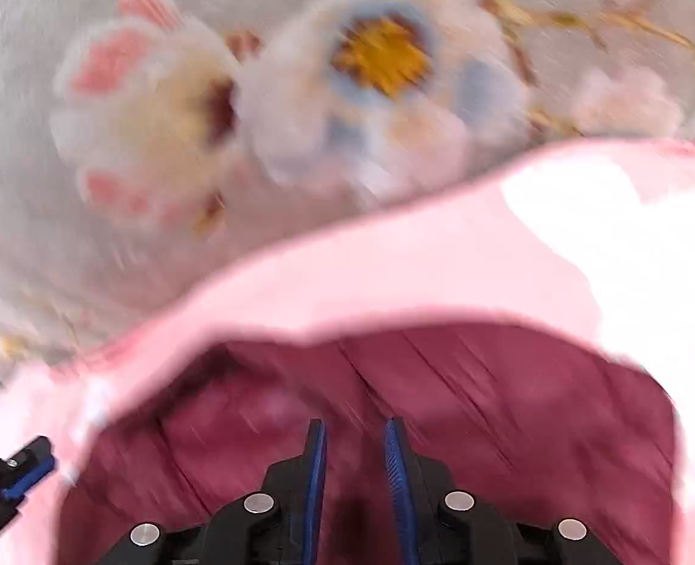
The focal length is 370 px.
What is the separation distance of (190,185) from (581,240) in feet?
0.97

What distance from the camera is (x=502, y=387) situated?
15.7 centimetres

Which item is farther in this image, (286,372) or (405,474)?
(286,372)

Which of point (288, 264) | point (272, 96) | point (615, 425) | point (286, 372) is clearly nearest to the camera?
point (615, 425)

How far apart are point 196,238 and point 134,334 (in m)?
0.20

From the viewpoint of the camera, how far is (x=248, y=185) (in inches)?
11.46

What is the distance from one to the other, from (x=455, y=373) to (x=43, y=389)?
61.7 cm

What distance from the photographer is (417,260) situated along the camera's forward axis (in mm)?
279

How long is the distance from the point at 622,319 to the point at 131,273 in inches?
16.37

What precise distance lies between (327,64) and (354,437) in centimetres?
22.9

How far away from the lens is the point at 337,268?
306mm

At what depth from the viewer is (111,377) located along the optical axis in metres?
0.40

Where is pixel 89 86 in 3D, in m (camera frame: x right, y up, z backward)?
(-0.175, 0.144, -0.185)

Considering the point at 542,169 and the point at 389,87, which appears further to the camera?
the point at 542,169

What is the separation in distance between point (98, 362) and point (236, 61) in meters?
0.44

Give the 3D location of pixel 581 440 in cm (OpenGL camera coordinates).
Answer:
(9.9, -6.3, -12.4)

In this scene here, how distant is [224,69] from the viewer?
0.21 metres

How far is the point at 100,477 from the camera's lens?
264 millimetres

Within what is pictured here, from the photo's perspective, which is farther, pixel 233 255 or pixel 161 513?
pixel 233 255

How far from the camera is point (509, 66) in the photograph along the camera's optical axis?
0.22 m

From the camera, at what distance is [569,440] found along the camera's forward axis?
4.98 inches

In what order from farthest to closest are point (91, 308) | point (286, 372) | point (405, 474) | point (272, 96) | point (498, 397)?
point (91, 308)
point (272, 96)
point (286, 372)
point (498, 397)
point (405, 474)

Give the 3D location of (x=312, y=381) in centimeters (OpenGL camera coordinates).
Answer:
(-1.8, -5.1, -18.9)
